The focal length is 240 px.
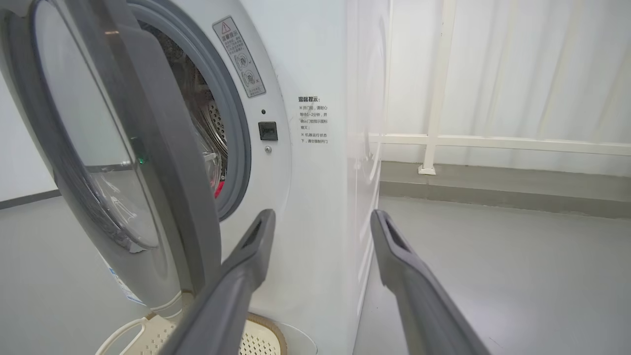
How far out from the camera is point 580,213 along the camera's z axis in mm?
857

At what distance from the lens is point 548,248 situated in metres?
0.724

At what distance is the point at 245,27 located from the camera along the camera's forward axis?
23.4cm

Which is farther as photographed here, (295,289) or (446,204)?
(446,204)

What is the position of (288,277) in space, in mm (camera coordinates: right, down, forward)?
(-38, 121, 357)

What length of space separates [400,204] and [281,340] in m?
0.779

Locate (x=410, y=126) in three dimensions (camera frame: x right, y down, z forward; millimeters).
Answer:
(452, -323, 1129)

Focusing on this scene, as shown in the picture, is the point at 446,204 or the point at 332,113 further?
the point at 446,204

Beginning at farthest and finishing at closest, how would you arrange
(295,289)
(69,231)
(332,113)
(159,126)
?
1. (69,231)
2. (295,289)
3. (332,113)
4. (159,126)

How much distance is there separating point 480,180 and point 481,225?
0.852 feet

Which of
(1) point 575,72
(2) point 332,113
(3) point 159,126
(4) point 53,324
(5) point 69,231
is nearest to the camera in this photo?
(3) point 159,126

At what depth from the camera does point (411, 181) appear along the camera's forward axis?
1043mm

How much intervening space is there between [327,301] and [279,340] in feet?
0.371

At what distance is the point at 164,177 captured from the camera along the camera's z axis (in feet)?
0.457

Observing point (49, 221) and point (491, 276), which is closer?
point (491, 276)

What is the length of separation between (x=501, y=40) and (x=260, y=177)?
1127 millimetres

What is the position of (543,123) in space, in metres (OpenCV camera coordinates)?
(0.911, -0.288, 0.923)

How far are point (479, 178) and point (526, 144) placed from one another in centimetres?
20.9

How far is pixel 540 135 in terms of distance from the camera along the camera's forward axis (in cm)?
94.8

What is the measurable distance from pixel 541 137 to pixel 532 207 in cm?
29.9

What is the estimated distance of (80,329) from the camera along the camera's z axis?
57.8 cm

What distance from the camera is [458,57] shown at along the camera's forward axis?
0.963m

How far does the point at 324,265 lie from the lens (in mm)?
322
